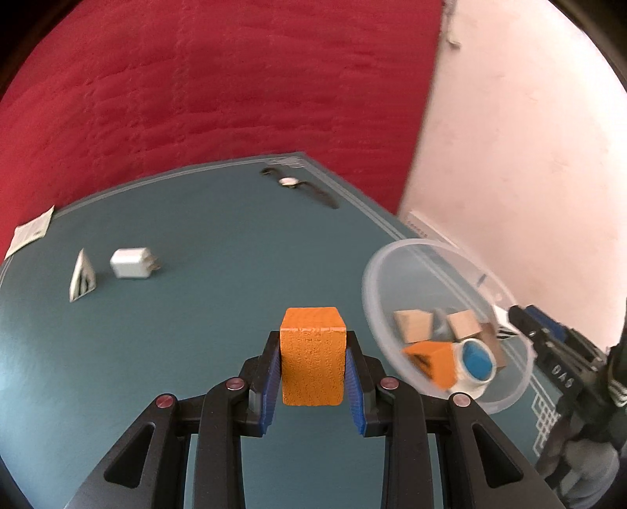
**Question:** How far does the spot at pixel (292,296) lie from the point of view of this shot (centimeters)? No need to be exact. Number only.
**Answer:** 24

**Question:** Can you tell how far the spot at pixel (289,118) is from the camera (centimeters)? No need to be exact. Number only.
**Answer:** 49

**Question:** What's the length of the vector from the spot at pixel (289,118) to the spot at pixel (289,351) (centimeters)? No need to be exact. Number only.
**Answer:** 56

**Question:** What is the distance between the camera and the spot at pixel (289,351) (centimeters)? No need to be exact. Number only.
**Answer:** 11

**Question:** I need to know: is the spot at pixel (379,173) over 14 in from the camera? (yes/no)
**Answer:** Yes

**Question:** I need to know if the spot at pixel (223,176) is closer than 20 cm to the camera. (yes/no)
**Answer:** No

